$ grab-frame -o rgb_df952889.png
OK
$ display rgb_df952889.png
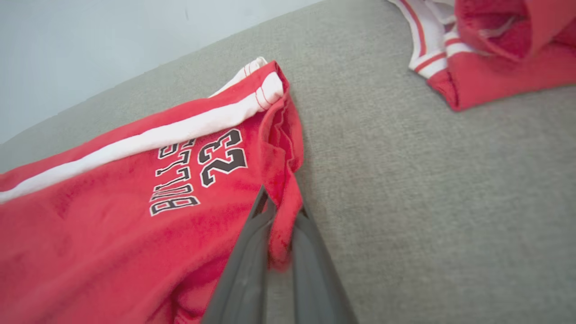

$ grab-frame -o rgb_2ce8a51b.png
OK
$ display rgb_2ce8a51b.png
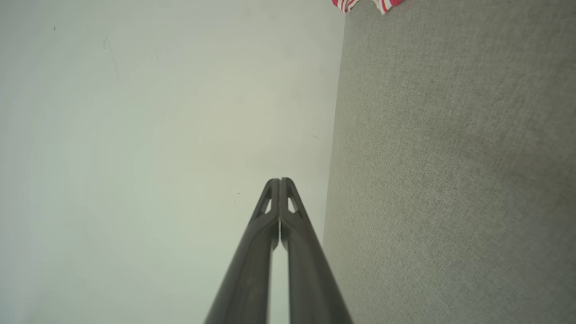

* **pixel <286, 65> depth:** 546 mm
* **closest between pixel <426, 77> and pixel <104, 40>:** pixel <426, 77>
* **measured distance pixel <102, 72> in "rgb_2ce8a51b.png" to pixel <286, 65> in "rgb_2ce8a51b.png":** 427 mm
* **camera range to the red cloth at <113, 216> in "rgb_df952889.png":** 139 mm
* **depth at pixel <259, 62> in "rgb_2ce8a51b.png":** 540 mm
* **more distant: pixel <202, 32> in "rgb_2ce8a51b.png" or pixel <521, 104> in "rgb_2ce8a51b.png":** pixel <202, 32> in "rgb_2ce8a51b.png"
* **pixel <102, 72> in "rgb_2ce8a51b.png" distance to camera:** 485 mm
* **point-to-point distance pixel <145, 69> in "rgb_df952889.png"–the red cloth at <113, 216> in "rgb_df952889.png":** 487 mm
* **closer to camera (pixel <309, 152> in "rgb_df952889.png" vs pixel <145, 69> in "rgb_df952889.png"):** pixel <309, 152> in "rgb_df952889.png"
